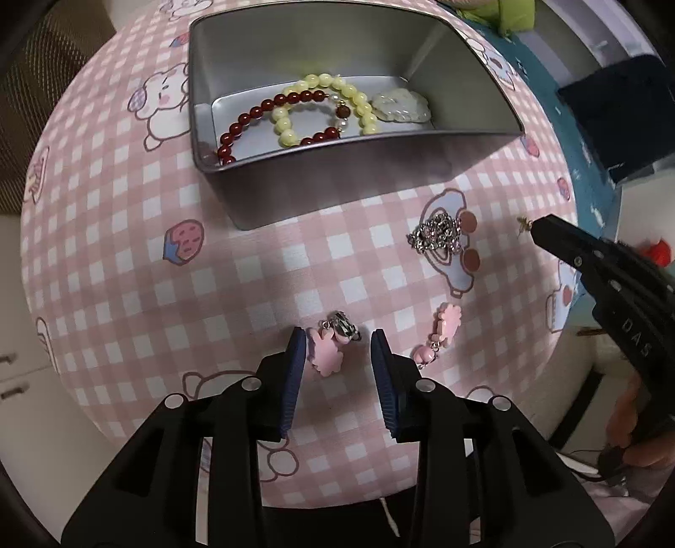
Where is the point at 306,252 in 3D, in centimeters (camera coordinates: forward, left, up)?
(13.2, 1.6, 0.9)

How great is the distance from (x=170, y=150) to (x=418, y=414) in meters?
0.176

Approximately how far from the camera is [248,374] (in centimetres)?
12.0

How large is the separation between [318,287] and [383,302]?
0.118 feet

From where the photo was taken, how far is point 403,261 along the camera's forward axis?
143mm

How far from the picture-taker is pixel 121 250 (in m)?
0.108

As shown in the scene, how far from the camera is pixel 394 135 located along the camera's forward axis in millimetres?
74

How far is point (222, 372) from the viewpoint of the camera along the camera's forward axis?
0.384 feet

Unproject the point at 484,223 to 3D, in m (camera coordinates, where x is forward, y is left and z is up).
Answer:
(0.159, -0.103, 0.033)

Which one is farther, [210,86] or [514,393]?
[514,393]

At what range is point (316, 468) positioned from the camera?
0.122 m

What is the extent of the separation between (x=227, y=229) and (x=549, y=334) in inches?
10.34

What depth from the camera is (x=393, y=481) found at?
0.430ft

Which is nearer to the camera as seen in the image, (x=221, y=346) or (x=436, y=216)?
(x=221, y=346)

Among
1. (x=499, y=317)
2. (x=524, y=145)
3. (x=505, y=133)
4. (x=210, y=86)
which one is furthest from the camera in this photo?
(x=524, y=145)

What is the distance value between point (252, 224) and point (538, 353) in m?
0.239

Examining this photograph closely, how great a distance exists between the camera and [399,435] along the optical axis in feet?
0.207

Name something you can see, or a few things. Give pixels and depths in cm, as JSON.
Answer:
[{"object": "unpinched pink flower-shaped clip earring", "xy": [325, 355], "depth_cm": 13.0}, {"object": "grey metal tin", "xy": [337, 189], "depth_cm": 11.3}, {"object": "pink checked tablecloth", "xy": [127, 261], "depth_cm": 10.9}]
